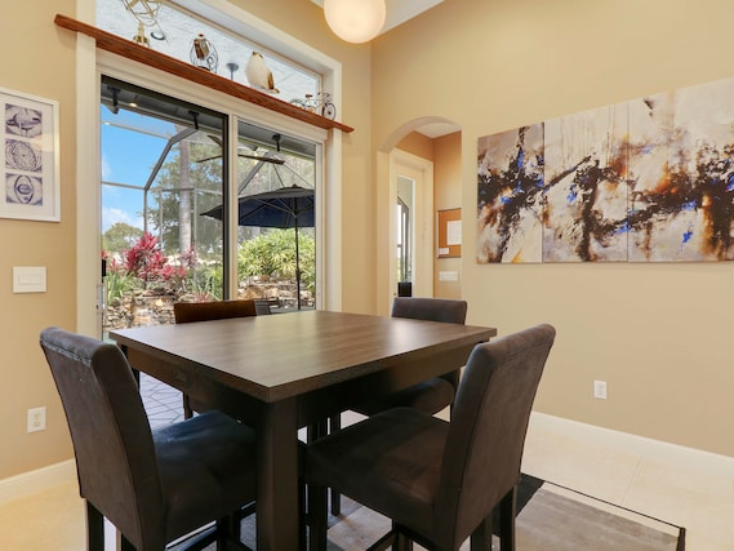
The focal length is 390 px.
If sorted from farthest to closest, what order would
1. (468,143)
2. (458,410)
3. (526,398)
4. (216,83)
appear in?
1. (468,143)
2. (216,83)
3. (526,398)
4. (458,410)

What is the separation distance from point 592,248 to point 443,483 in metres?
2.26

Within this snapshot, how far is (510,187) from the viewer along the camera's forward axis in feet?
9.84

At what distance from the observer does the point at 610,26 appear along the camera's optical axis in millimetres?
2564

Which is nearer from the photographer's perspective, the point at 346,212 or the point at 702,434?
the point at 702,434

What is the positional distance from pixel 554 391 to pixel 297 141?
292cm

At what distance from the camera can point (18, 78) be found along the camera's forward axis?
191 cm

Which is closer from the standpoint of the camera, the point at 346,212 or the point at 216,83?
the point at 216,83

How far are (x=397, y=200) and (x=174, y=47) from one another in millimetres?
2999

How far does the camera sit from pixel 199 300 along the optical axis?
2.79 m

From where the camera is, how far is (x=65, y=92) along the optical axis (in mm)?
2052

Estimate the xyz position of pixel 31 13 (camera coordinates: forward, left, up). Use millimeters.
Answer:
(1943, 1708, 1331)

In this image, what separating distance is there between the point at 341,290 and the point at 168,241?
1553 mm

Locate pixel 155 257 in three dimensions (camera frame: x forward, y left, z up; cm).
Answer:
(257, 141, 12)

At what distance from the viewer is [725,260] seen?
2.19 meters

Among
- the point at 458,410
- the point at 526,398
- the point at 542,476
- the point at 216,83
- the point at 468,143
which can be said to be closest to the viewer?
the point at 458,410

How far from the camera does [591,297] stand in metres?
2.67

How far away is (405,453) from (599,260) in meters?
2.14

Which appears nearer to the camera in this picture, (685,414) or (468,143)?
(685,414)

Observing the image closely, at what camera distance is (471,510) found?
3.12 ft

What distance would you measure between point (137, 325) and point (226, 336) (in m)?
1.43

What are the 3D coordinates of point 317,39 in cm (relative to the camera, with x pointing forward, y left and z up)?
(344, 44, 209)

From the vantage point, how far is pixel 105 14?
2353 mm
